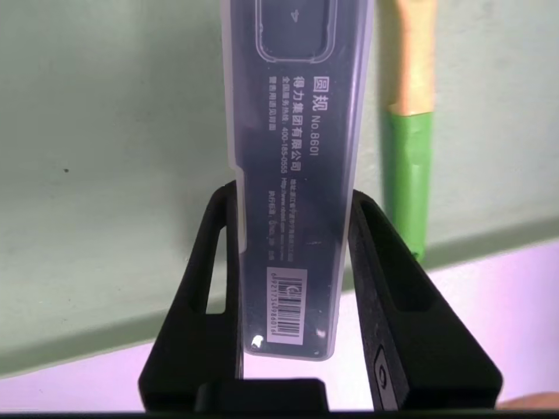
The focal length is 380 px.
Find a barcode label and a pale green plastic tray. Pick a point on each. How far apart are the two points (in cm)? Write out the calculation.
Barcode label: pixel (286, 280), depth ≈ 14.3 cm
Pale green plastic tray: pixel (59, 164), depth ≈ 15.0 cm
Gap across the image ≈ 10.1 cm
Depth gap = 15.0 - 14.3 = 0.7 cm
Distance = sqrt(gap across the image^2 + depth gap^2) = sqrt(10.1^2 + 0.7^2) = 10.1 cm
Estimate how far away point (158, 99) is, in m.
0.14
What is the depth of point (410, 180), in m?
0.16
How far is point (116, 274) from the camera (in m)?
0.17
